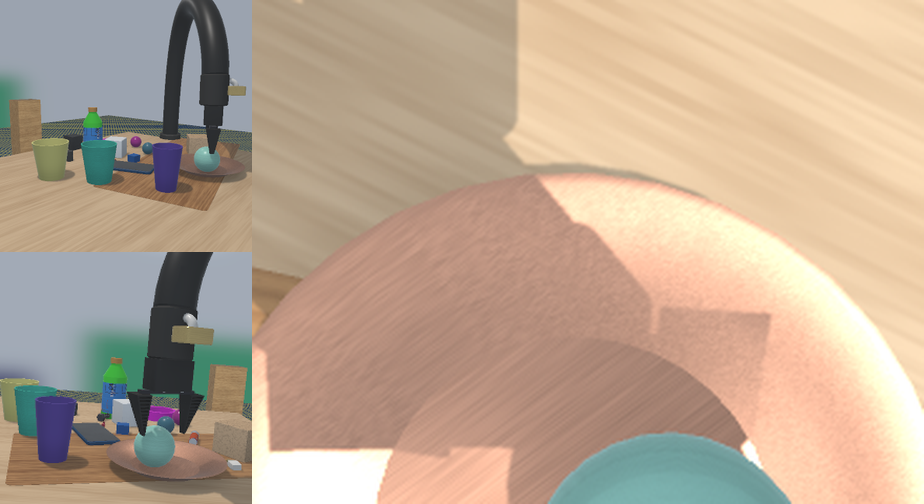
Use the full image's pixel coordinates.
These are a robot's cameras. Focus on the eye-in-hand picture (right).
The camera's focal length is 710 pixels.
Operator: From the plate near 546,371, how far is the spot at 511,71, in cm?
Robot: It comes to 8.7 centimetres.
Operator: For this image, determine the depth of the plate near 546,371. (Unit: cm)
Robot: About 19.9 centimetres.
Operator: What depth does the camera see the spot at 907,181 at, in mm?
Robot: Maybe 203 millimetres.
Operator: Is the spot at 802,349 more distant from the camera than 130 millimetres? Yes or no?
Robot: yes
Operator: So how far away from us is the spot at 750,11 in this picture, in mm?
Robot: It's roughly 210 millimetres from the lens.
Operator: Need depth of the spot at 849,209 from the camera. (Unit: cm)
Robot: It's 20.3 centimetres away.
